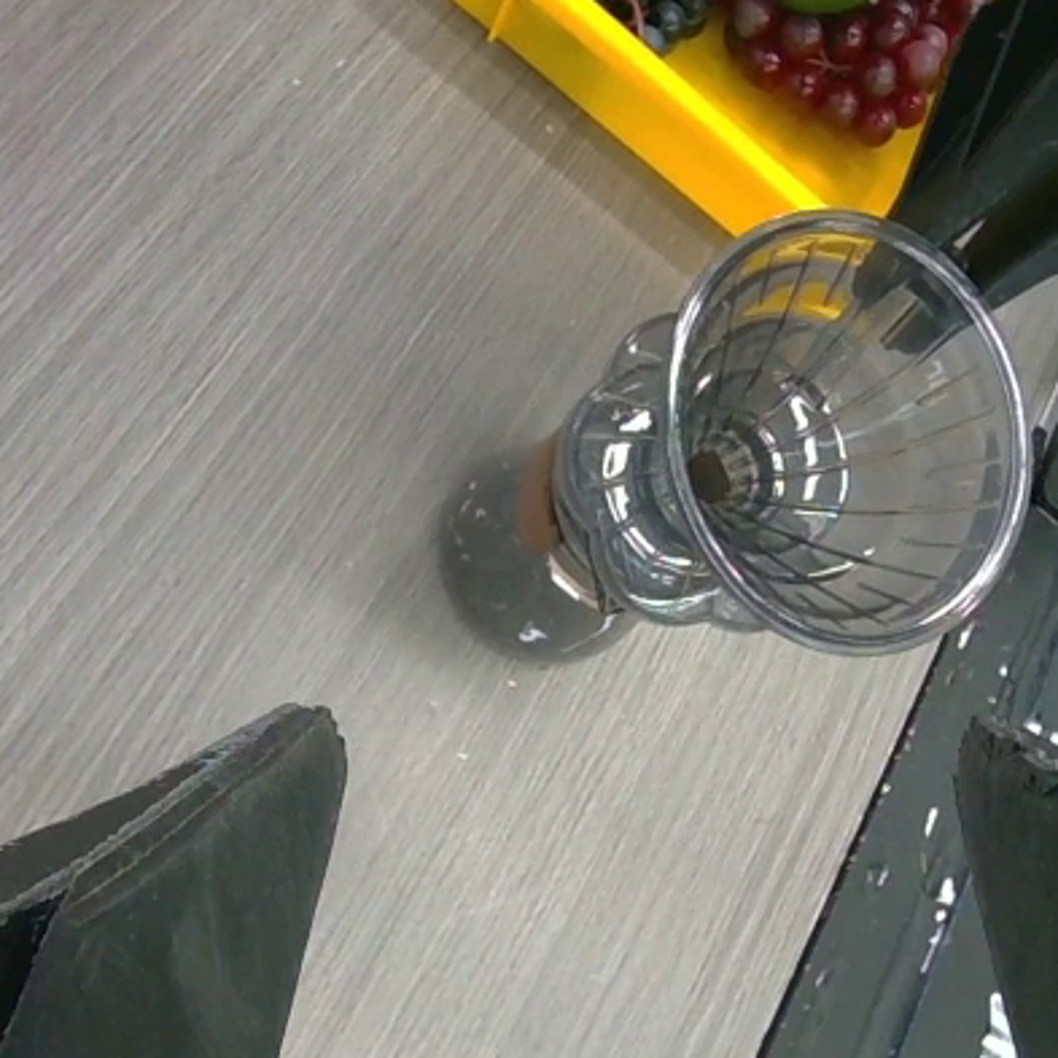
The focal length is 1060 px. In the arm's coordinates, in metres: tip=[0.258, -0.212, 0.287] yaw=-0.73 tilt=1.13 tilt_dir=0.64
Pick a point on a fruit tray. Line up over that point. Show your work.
Fruit tray: at (730, 146)
Spot straight below the gripper: (364, 792)
Offset right in the image ≈ 0.123 m
Offset up in the image ≈ 0.263 m
Image right, in the arm's axes = (cos(yaw), sin(yaw)) = (cos(-0.73), sin(-0.73)) = (0.745, -0.667)
Image up, in the arm's axes = (-sin(yaw), cos(yaw)) = (0.667, 0.745)
Move = offset right * image right + offset up * image up = 0.123 * (0.745, -0.667) + 0.263 * (0.667, 0.745) = (0.267, 0.114) m
Goal = tip + move = (0.258, -0.212) + (0.267, 0.114) = (0.525, -0.098) m
Length of the move = sqrt(0.267^2 + 0.114^2) = 0.290 m
Already lined up (within 0.02 m)? 0.290 >= 0.02, so no
